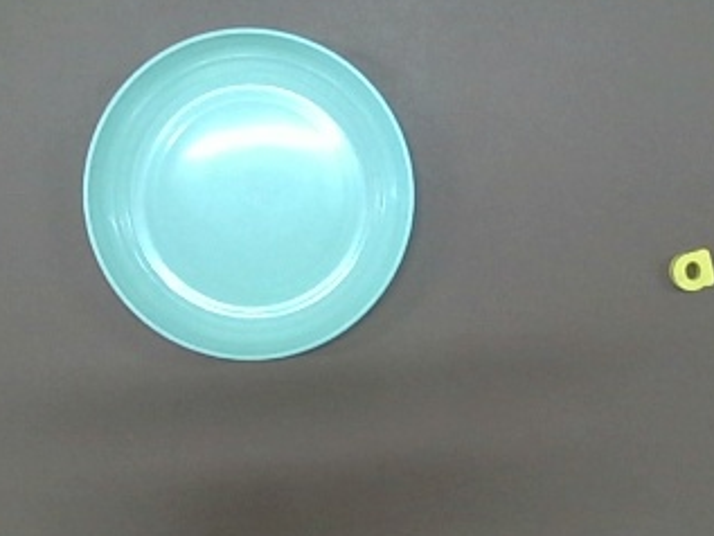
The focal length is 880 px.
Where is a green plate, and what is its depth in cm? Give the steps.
Location: (251, 172)
Edges: (84, 194), (413, 194)
Size in pixels = 413 - 84 = 329 px
Physical size ~ 19.7 cm
Distance from the camera = focal length * physical size / size in pixels = 880 * 19.7 / 329 = 52.7 cm
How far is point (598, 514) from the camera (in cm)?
57.1
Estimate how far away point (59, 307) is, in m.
0.554
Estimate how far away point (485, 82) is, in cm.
53.9
